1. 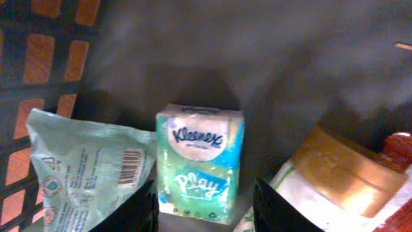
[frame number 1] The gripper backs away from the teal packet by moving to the right.
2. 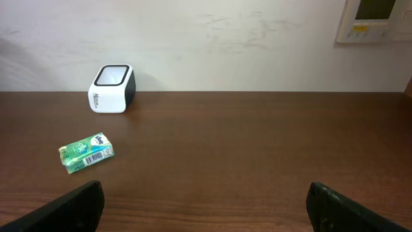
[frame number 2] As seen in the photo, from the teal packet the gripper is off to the right.
